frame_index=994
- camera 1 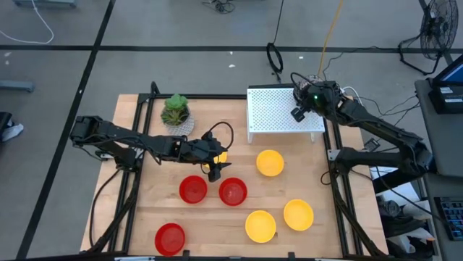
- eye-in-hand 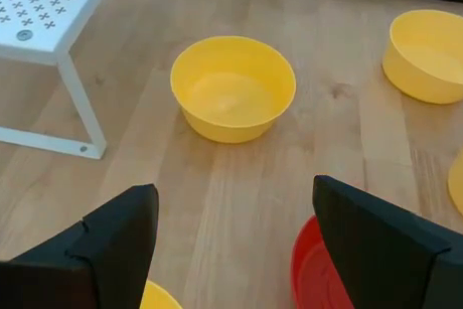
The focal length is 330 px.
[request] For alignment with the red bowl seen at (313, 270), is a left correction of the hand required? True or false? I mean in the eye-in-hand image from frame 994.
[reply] False
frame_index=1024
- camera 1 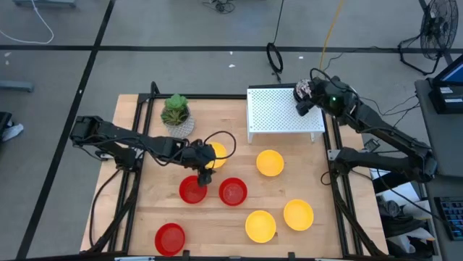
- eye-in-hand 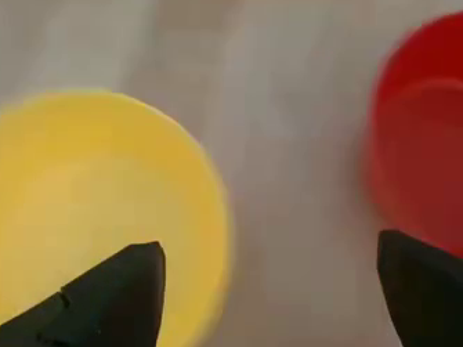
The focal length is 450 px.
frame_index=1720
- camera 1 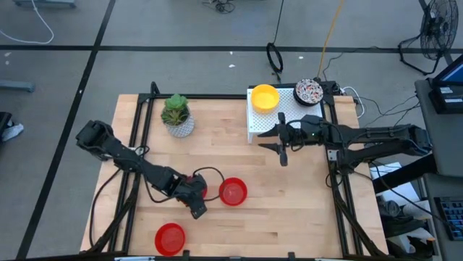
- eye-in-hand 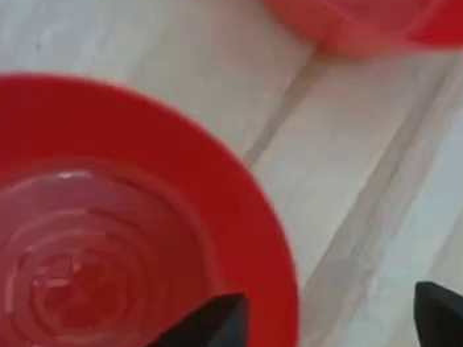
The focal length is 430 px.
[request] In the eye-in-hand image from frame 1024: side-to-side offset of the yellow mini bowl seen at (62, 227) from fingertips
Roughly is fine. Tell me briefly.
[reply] 9 centimeters to the left or so.
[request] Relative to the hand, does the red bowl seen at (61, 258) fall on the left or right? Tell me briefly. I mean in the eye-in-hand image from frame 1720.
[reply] Should be left.
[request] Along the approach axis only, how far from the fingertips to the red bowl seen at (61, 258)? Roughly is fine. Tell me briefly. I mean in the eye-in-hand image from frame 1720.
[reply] 3 centimeters from the fingertips.
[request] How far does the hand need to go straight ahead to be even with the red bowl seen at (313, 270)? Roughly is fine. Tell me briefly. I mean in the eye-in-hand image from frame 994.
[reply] The red bowl seen at (313, 270): 10 centimeters.
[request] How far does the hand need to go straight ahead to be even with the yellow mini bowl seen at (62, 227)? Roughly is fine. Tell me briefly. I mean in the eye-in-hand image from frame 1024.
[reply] It's 9 centimeters.
